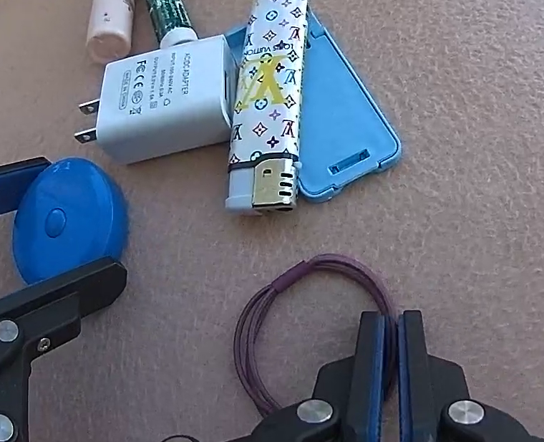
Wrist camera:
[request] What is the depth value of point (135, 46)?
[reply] 18.0 centimetres
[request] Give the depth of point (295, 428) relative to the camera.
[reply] 7.7 centimetres
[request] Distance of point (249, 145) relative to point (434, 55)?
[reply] 7.7 centimetres
